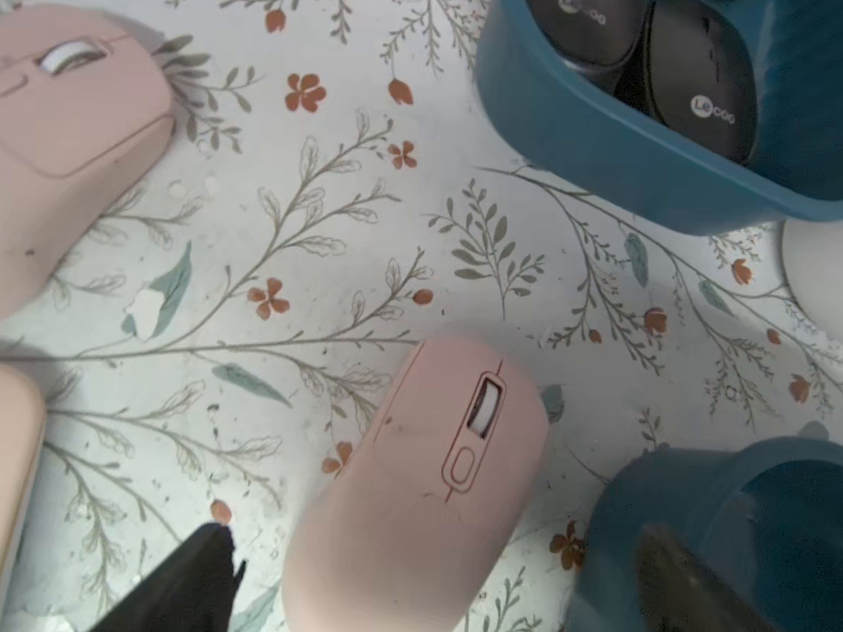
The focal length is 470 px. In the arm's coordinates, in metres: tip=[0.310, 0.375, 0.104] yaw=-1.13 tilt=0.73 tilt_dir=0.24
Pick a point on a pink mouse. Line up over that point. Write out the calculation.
Pink mouse: at (401, 537)
Where the gripper would land: (409, 510)
Error right in the picture ~ -0.002 m
Error up in the picture ~ -0.007 m
Picture right, in the arm's axes = (cos(yaw), sin(yaw)) = (cos(-1.13), sin(-1.13)) = (0.427, -0.904)
Picture up, in the arm's axes = (-sin(yaw), cos(yaw)) = (0.904, 0.427)
Move = error right * picture right + error up * picture up = -0.002 * (0.427, -0.904) + (-0.007) * (0.904, 0.427) = (-0.007, -0.001) m
Goal = tip + move = (0.310, 0.375) + (-0.007, -0.001) = (0.303, 0.374) m
Distance to move = sqrt((-0.007)**2 + (-0.001)**2) = 0.007 m
Already lined up (within 0.02 m)? 0.007 < 0.02, so yes
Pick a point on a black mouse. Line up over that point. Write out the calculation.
Black mouse: at (688, 79)
Where the gripper would land: (409, 510)
Error right in the picture ~ 0.118 m
Error up in the picture ~ 0.159 m
Picture right, in the arm's axes = (cos(yaw), sin(yaw)) = (cos(-1.13), sin(-1.13)) = (0.427, -0.904)
Picture up, in the arm's axes = (-sin(yaw), cos(yaw)) = (0.904, 0.427)
Move = error right * picture right + error up * picture up = 0.118 * (0.427, -0.904) + 0.159 * (0.904, 0.427) = (0.194, -0.039) m
Goal = tip + move = (0.310, 0.375) + (0.194, -0.039) = (0.504, 0.336) m
Distance to move = sqrt(0.194**2 + (-0.039)**2) = 0.198 m
Already lined up (within 0.02 m)? 0.198 >= 0.02, so no
